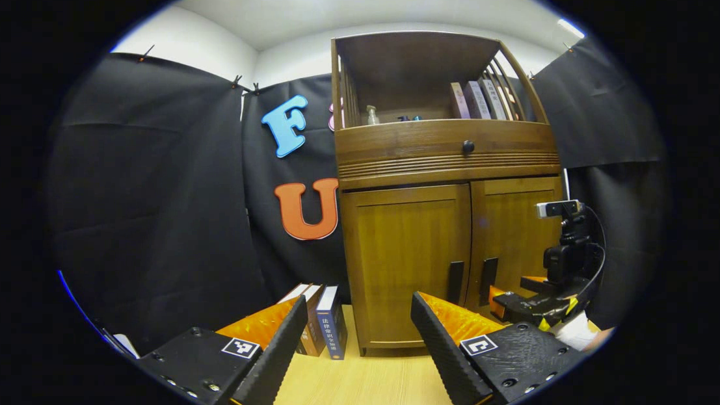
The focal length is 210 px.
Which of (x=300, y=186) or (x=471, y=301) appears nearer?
(x=471, y=301)

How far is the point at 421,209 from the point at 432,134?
0.585ft

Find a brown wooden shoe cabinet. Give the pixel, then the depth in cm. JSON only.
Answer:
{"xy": [443, 164], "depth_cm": 38.8}

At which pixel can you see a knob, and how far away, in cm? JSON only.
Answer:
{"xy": [467, 145], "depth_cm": 36.2}

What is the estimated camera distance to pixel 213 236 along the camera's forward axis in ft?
2.23

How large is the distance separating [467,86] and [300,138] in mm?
758

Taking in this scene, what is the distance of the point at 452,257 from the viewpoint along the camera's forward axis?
0.40 metres

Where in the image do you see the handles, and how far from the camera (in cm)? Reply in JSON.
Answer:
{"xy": [456, 280], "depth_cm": 36.9}

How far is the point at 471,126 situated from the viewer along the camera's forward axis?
373 mm

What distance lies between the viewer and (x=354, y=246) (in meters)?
0.43

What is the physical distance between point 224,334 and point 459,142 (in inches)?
18.53

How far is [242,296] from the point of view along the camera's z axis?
2.417ft

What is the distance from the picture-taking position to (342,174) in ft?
1.38

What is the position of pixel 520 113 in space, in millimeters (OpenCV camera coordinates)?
(492, -317, 443)

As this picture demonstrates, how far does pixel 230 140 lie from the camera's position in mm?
807

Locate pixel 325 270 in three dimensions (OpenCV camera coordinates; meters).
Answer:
(-0.160, 0.358, 0.907)

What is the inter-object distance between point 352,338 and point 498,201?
0.67 m

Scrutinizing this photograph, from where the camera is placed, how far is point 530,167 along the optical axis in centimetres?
34.5

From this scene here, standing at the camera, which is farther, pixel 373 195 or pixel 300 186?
pixel 300 186

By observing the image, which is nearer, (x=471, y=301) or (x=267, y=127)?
(x=471, y=301)

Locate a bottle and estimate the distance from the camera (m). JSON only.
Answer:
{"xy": [372, 115], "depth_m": 0.704}
